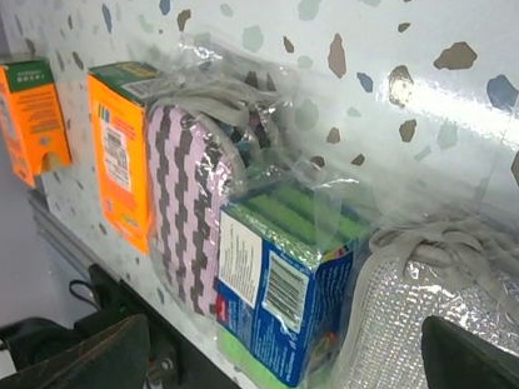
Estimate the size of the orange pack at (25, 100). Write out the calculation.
Physical span ≈ 12.2 cm
Edges: (12, 54), (47, 170)
Span in the image = √((47 - 12)² + (170 - 54)²) = 121 px
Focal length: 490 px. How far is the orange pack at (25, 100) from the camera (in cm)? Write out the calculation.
Distance = focal length × physical span / span in the image = 490 × 12.2 / 121 = 49.4 cm
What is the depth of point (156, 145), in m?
0.306
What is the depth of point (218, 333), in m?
0.340
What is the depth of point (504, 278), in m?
0.187
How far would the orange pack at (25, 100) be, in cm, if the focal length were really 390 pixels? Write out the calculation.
Distance = focal length × physical span / span in the image = 390 × 12.2 / 121 = 39.3 cm
